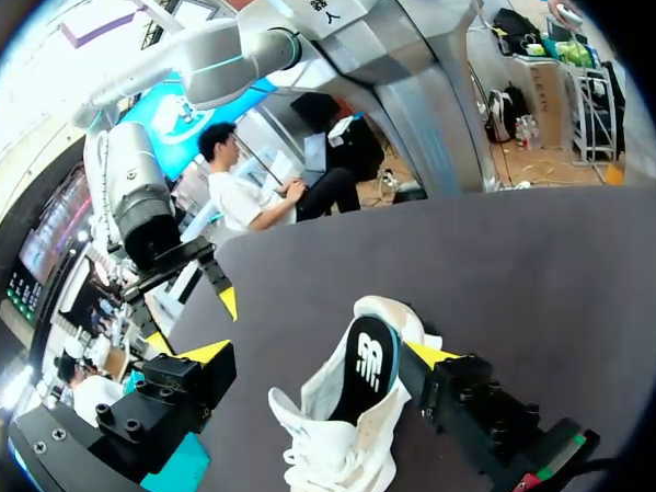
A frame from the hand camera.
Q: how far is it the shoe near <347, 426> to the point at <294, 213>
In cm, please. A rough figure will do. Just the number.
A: 123
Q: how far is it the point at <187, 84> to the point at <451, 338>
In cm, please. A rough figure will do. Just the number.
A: 57
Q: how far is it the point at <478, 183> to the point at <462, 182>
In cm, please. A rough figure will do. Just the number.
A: 8
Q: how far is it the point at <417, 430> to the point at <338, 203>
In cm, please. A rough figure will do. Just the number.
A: 125
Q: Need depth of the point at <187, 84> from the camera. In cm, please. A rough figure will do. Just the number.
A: 28
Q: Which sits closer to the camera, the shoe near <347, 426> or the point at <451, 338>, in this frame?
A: shoe near <347, 426>
